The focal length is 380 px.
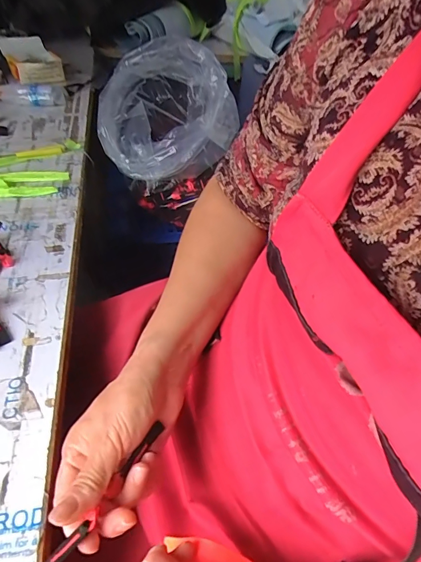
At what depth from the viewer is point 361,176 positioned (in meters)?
0.208

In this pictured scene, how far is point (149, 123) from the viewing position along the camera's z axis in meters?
0.709

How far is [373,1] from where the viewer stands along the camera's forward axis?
199mm

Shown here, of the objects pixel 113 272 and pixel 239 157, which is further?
pixel 113 272

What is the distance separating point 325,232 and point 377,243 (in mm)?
28

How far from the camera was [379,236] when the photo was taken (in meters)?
0.208

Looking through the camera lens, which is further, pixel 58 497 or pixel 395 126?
pixel 58 497

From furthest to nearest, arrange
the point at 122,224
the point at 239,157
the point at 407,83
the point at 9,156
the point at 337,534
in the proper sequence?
the point at 122,224
the point at 9,156
the point at 239,157
the point at 337,534
the point at 407,83

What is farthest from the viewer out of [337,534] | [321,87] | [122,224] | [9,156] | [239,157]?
[122,224]

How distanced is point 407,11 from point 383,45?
0.054ft

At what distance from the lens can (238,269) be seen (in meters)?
0.381

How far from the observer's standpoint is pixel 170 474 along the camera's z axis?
13.96 inches

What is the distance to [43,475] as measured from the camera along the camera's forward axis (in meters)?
0.321

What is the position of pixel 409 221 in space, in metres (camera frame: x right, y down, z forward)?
(0.104, -0.031, 0.198)

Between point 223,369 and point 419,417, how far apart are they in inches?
7.30

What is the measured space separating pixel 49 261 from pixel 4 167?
24.0 cm

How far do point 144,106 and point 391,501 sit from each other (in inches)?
28.11

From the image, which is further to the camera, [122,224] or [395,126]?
[122,224]

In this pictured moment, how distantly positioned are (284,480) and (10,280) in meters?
0.378

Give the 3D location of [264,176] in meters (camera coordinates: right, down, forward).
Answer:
(0.046, -0.087, 0.318)

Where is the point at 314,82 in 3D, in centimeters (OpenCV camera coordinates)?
(6.5, -12.3, 23.5)

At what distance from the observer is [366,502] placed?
0.812 ft

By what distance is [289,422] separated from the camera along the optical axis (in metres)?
0.273
